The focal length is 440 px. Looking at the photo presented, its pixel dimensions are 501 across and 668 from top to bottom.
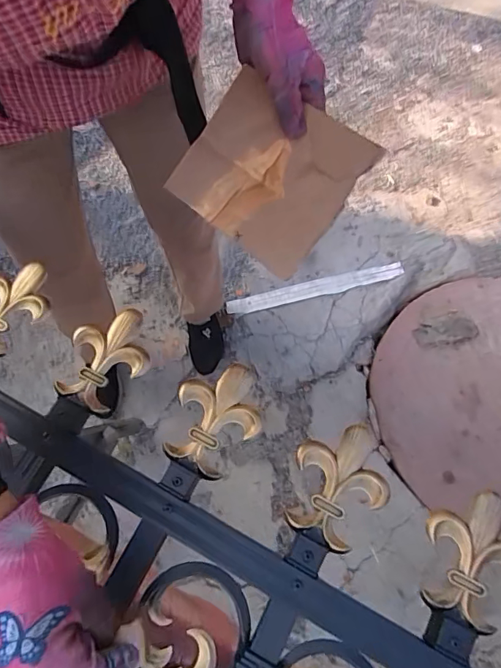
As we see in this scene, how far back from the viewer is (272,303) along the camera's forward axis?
1150mm

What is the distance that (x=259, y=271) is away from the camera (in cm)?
116.7

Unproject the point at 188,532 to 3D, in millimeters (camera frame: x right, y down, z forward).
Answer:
(-56, 179, 401)

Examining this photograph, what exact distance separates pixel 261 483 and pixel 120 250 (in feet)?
2.340

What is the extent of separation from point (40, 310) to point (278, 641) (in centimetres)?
39.9

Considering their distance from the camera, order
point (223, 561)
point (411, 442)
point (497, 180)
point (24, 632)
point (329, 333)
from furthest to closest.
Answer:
point (497, 180) → point (329, 333) → point (411, 442) → point (223, 561) → point (24, 632)

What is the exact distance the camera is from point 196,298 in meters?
0.957

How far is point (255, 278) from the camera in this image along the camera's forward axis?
1170mm

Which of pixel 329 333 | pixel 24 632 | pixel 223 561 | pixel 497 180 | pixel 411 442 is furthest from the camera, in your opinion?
pixel 497 180

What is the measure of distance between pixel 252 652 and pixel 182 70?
0.528 metres

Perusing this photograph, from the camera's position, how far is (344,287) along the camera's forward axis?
1161 mm

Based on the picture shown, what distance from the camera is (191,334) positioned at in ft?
3.519

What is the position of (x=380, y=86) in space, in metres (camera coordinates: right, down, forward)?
(0.413, -0.787, 1.413)

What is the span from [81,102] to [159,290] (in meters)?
0.729

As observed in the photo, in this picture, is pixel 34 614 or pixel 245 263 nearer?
pixel 34 614

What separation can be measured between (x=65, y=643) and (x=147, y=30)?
1.525ft

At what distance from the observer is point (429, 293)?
1.149 meters

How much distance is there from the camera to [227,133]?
42.0 centimetres

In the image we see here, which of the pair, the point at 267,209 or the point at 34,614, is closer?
the point at 34,614

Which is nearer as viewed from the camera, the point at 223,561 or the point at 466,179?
the point at 223,561

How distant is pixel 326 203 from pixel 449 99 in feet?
4.162

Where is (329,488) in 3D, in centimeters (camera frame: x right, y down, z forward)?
(7.4, 14.6, 42.0)

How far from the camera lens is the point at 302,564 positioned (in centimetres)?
38.7
